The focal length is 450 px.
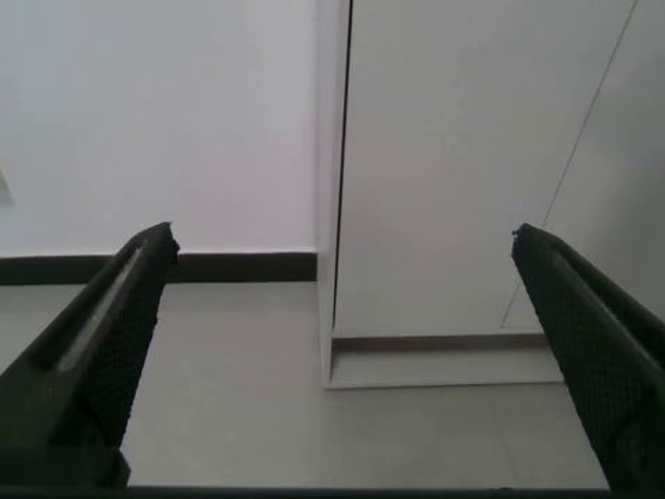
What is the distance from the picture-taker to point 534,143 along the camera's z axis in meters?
0.408

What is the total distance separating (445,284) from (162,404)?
16.01 inches

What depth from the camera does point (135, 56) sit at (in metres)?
0.547

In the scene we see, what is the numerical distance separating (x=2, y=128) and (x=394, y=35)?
0.548 m

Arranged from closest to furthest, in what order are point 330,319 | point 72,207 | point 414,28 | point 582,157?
point 414,28
point 582,157
point 330,319
point 72,207

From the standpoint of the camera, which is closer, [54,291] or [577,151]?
[577,151]

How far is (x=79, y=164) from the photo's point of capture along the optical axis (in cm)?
62.2

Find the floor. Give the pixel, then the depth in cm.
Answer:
[229,374], 63.9 cm

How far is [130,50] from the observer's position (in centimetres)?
54.4

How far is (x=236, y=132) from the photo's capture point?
615mm

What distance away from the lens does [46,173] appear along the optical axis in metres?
0.625

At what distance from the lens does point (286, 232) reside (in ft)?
2.369

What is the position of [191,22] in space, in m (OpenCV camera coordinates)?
(-0.170, -0.272, 0.532)

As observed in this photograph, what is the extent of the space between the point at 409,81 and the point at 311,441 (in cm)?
44.9

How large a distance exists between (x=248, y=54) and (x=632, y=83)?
40.8 cm

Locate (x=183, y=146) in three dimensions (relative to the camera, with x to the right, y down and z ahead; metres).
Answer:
(-0.209, -0.144, 0.619)

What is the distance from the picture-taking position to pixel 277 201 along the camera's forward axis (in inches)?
27.02

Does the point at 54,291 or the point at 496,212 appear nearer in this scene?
the point at 496,212
